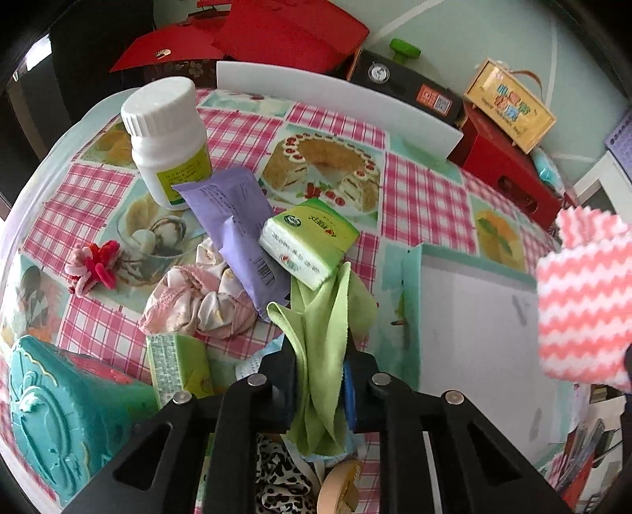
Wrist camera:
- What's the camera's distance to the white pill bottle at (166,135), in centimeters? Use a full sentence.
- The white pill bottle at (166,135) lies at roughly 10.8cm from the camera.
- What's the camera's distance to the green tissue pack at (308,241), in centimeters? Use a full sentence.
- The green tissue pack at (308,241) lies at roughly 13.6cm from the camera.
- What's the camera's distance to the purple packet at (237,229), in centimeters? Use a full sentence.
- The purple packet at (237,229) lies at roughly 13.1cm from the camera.
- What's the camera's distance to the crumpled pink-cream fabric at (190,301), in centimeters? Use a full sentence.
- The crumpled pink-cream fabric at (190,301) lies at roughly 12.9cm from the camera.
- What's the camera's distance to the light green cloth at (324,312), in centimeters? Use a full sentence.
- The light green cloth at (324,312) lies at roughly 11.4cm from the camera.
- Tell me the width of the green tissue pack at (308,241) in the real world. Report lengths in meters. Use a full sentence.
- The green tissue pack at (308,241) measures 0.047m across.
